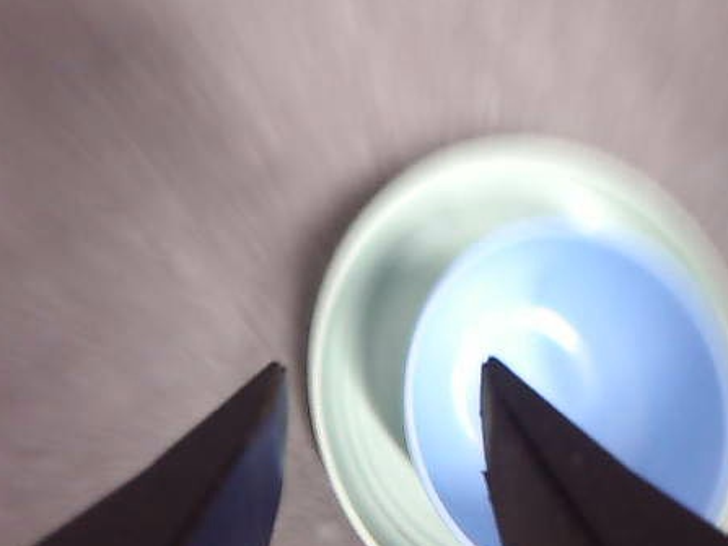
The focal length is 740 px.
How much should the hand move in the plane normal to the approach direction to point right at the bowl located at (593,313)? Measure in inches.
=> 3.7 inches to the right / 3.7 inches down.
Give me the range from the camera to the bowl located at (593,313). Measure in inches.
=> 13.3 inches.
